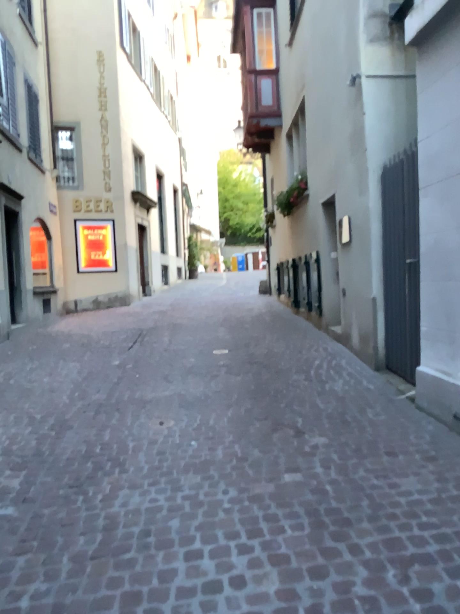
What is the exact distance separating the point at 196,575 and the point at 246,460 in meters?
1.12

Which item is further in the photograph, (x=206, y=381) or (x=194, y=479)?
(x=206, y=381)

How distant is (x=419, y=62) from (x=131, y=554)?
3.77m

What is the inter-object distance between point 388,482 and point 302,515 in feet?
2.01

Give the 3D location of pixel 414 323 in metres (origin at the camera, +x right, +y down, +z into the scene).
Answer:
(1.55, 0.20, 4.23)

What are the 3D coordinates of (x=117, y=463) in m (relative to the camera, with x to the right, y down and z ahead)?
(-0.74, 1.07, 3.35)

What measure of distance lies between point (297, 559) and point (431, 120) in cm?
303

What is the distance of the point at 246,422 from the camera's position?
389 centimetres

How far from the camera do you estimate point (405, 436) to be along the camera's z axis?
340 cm

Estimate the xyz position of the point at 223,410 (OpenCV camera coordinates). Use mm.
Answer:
(-51, 905, 4184)

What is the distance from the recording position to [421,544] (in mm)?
2195

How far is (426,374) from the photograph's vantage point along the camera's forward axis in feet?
12.5

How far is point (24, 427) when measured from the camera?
3.98 m

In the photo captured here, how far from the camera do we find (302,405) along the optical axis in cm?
423

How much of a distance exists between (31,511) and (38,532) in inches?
10.3

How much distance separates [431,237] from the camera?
12.2 ft

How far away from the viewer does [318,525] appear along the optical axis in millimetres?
2396

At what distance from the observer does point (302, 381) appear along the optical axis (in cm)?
496

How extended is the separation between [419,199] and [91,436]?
3.07 metres
